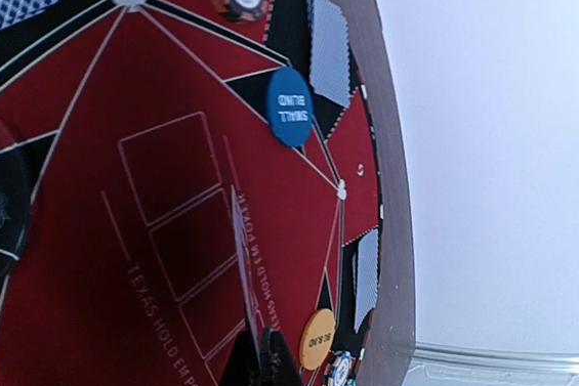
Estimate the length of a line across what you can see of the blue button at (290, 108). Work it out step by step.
Actual span ≈ 4.8 cm
Edge pixels: (290, 68), (290, 146)
Apparent span = 146 − 68 = 78 px
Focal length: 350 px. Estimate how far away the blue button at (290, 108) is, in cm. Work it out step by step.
Distance from the camera = focal length × actual span / apparent span = 350 × 4.8 / 78 = 21.5 cm
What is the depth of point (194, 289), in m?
0.146
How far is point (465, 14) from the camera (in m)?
0.347
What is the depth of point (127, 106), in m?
0.124
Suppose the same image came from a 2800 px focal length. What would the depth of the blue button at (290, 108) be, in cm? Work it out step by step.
Distance from the camera = focal length × actual span / apparent span = 2800 × 4.8 / 78 = 172.3 cm
